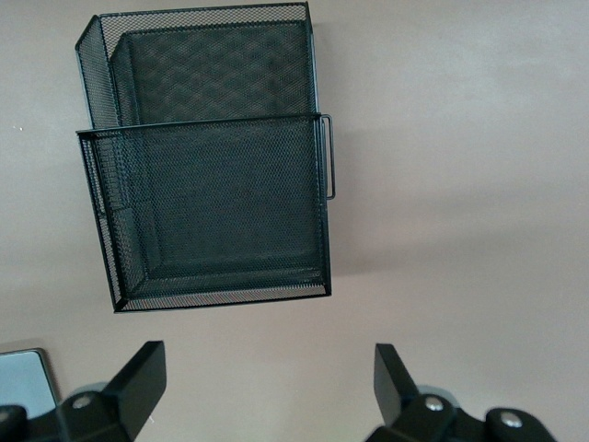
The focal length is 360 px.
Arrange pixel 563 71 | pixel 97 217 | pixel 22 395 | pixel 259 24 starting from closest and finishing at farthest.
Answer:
pixel 97 217 < pixel 259 24 < pixel 563 71 < pixel 22 395

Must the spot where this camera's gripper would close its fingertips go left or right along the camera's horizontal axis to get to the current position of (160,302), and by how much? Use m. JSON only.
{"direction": "left", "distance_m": 0.145}

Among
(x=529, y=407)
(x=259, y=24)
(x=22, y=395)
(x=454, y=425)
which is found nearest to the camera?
(x=454, y=425)

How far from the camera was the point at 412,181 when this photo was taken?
53.0 cm

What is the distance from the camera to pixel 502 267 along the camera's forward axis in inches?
22.20

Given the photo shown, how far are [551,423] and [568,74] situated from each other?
0.590 meters

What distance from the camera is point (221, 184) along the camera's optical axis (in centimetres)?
51.2

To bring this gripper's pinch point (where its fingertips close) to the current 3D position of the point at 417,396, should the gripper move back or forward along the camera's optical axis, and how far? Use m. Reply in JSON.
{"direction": "back", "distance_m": 0.051}

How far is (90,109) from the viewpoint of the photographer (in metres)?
0.374

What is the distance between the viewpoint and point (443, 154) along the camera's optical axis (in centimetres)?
52.2

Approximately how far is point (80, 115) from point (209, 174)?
0.643 feet

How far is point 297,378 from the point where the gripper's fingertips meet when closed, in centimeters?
47.7

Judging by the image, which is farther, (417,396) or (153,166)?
(153,166)

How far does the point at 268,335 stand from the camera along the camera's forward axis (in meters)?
0.576

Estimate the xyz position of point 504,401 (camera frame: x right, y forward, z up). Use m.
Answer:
(0.365, 0.619, -0.314)

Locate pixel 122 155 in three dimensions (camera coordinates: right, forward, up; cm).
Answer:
(-21.2, 43.1, 8.2)

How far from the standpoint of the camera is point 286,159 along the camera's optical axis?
50.6 cm

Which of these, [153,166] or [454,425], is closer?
[454,425]

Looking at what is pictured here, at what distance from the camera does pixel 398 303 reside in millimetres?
571

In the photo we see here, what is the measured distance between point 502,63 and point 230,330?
1.858ft

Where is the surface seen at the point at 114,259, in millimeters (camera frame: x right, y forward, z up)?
(-204, 397, -41)

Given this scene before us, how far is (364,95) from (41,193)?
1.600 ft

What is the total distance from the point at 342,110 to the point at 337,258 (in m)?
0.219

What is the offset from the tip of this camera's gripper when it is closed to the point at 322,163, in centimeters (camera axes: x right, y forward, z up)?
(3.9, 22.5, 12.4)

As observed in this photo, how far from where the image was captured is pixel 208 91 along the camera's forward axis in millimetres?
491

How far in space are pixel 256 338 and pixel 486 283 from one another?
381 mm

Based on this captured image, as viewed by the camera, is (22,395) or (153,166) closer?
(153,166)
